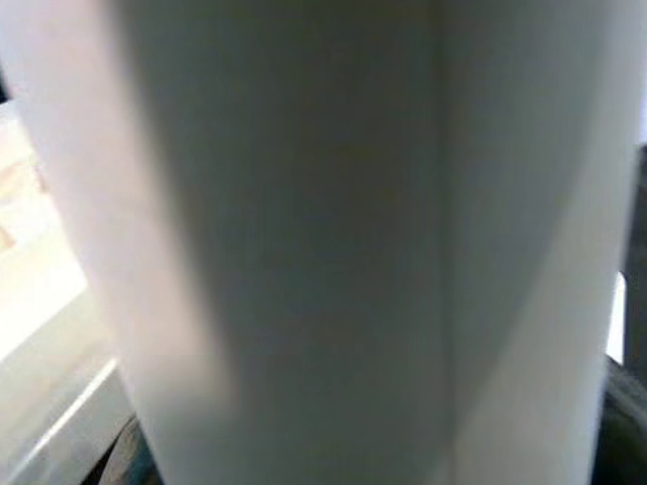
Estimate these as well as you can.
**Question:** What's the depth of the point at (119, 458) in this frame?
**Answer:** 68 mm

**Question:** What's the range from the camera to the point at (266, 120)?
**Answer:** 42 mm

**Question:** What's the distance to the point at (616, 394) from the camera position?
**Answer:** 69 mm

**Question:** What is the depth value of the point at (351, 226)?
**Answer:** 46 mm

